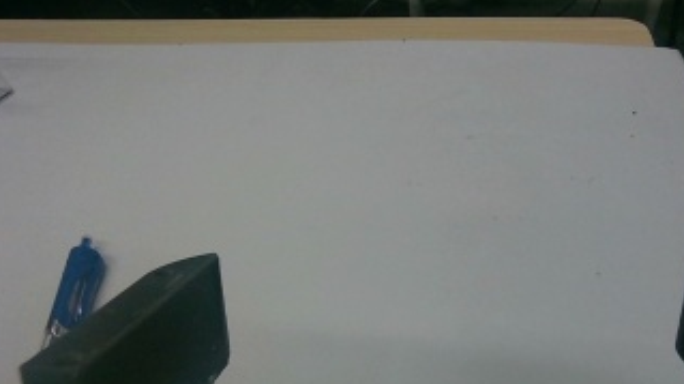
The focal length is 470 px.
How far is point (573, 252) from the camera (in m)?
0.21
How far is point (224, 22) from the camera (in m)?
0.47
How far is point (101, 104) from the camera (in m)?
0.35
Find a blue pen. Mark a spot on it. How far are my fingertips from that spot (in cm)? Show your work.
Where the fingertips would meet: pixel (443, 266), depth ≈ 11.2 cm
Blue pen: pixel (84, 271), depth ≈ 22.3 cm
Ahead = object depth − fingertip depth = 22.3 − 11.2 = 11.1 cm
Right of the fingertips ≈ -16.4 cm
Down from the fingertips ≈ 0.9 cm
Total distance = √(ahead² + right² + down²) = √(11.1² + (-16.4)² + 0.9²) = 19.8 cm
